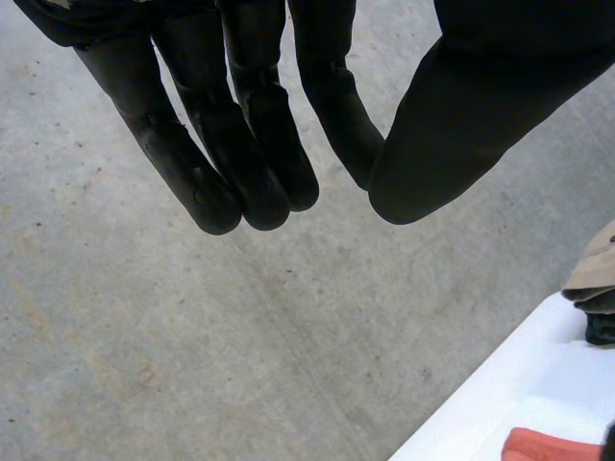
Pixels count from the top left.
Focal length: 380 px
Is pixel (254,327) more in the foreground than pixel (405,254)?
Answer: yes
Depth to pixel (188,397), please. I need it in cm. Answer in a sentence.
Answer: From the viewpoint of this photo, pixel (188,397) is 67.1 cm away.
How far does pixel (528,394) lie from the point of view of this shot (cm)? Answer in a sentence.
Answer: The depth of pixel (528,394) is 67.0 cm.
